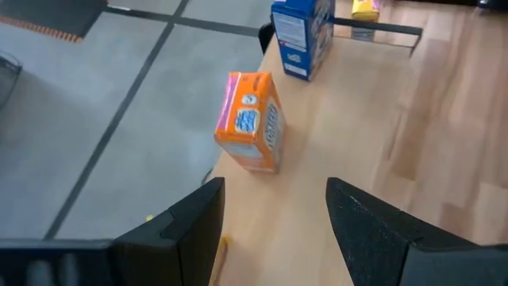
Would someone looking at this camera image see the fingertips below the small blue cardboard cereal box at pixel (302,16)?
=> yes
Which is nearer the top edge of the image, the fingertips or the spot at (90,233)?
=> the fingertips
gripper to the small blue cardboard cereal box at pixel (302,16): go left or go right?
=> right
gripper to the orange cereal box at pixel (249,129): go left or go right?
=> left
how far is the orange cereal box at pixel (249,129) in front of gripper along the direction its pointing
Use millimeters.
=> 114 mm
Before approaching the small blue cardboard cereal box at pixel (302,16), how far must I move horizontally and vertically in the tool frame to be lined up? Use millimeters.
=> right 36 mm / up 89 mm
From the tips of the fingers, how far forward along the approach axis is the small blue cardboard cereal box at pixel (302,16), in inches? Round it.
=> 7 in
